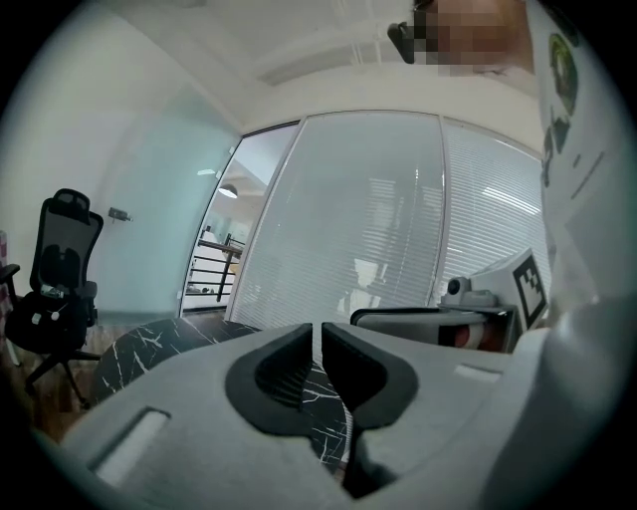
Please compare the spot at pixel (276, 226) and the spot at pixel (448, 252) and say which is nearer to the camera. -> The spot at pixel (448, 252).
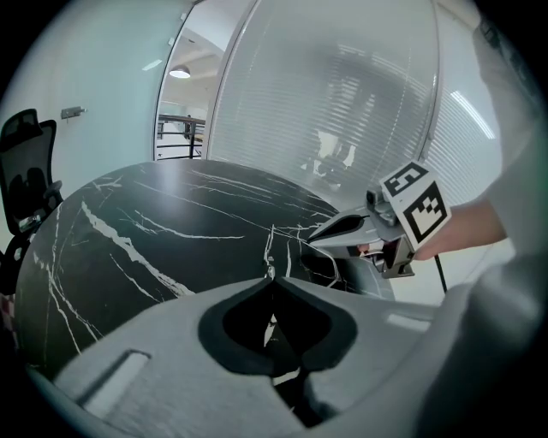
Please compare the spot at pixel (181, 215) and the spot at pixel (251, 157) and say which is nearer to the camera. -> The spot at pixel (181, 215).
